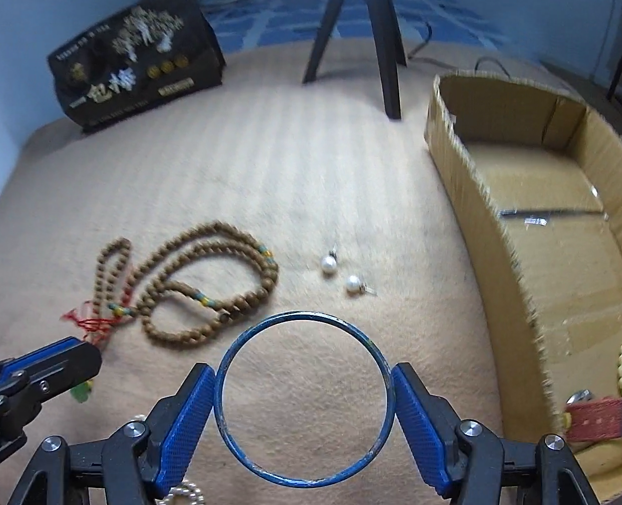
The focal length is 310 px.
What distance separates the spot at pixel (356, 393) from the spot at pixel (136, 122)?
(A) 83.5 centimetres
(B) 19.2 centimetres
(C) 40.0 centimetres
Answer: C
What distance separates the spot at pixel (198, 320) from the spot at pixel (221, 113)?
(A) 7.0 centimetres
(B) 23.0 centimetres
(C) 12.7 centimetres
(D) 41.8 centimetres
Answer: B
What distance separates the spot at pixel (161, 259) from the spot at pixel (130, 232)?
(A) 5.2 centimetres
(B) 9.0 centimetres
Answer: A
Can you tell me whether the spot at pixel (130, 232) or the spot at pixel (221, 113) is closer to the camera?
(A) the spot at pixel (221, 113)
(B) the spot at pixel (130, 232)
Answer: B
In terms of distance to the camera, which is greater: the spot at pixel (161, 259) or the spot at pixel (136, 122)?
(A) the spot at pixel (136, 122)
(B) the spot at pixel (161, 259)
Answer: A
Find the distance between the spot at pixel (356, 393) and the camera.
(A) 8.0 centimetres
(B) 4.5 centimetres
(C) 14.1 centimetres
(D) 25.1 centimetres
Answer: C
